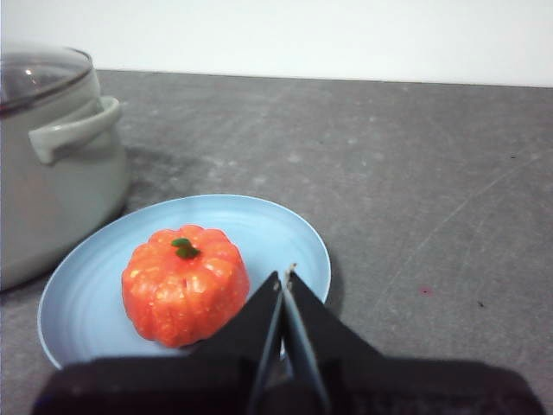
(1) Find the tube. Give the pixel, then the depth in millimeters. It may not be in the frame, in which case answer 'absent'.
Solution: absent
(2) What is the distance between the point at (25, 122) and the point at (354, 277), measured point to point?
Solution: 254mm.
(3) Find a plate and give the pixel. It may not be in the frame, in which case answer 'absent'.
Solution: (78, 303)
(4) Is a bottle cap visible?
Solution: No.
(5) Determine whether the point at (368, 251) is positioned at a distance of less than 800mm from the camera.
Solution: Yes.
